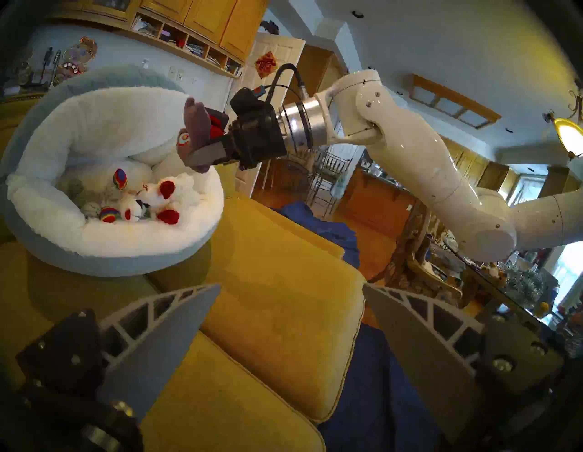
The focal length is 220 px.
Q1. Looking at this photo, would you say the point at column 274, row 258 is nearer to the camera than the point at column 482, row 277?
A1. Yes

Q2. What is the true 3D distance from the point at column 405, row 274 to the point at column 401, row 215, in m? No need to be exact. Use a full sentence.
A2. Taking depth into account, the point at column 405, row 274 and the point at column 401, row 215 are 2.9 metres apart.

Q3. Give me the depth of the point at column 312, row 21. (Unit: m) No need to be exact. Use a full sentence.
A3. From the lens, the point at column 312, row 21 is about 2.5 metres away.

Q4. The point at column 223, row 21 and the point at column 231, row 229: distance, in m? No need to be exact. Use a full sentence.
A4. The distance of the point at column 223, row 21 from the point at column 231, row 229 is about 2.2 metres.

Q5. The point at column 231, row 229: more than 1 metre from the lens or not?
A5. No

